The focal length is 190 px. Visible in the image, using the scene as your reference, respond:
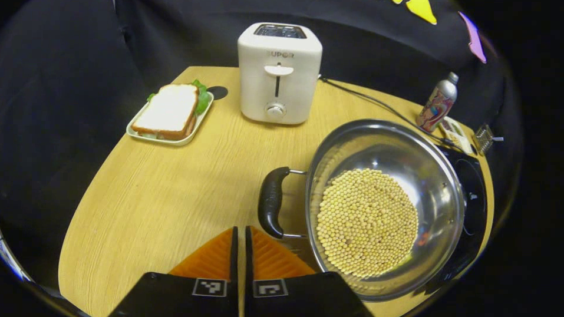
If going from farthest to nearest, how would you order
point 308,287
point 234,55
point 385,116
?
1. point 234,55
2. point 385,116
3. point 308,287

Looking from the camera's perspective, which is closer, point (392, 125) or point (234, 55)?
point (392, 125)

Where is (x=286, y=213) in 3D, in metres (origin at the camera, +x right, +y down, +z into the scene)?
(0.007, 0.074, 0.217)

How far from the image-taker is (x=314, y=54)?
20.6 cm

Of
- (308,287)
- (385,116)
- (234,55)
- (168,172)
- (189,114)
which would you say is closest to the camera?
(308,287)

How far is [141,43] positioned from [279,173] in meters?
0.623

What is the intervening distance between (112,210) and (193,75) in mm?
393

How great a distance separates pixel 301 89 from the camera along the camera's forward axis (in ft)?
0.817

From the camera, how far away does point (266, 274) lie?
3.29 inches

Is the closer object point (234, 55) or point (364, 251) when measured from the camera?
point (364, 251)

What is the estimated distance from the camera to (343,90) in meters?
0.431

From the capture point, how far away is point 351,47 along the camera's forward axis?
1.386ft

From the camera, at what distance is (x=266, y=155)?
0.873ft

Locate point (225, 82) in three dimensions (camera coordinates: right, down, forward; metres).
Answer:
(-0.122, -0.197, 0.381)

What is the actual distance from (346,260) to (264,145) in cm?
21.0

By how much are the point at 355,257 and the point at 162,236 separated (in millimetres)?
226

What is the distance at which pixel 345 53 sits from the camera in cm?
44.3

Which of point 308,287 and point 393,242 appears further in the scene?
point 393,242

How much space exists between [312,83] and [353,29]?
0.341 metres

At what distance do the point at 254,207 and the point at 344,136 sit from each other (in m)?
0.144

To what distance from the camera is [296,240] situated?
0.198 metres

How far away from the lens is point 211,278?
0.075 m

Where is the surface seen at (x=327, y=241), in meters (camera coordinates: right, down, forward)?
(0.058, 0.110, 0.198)
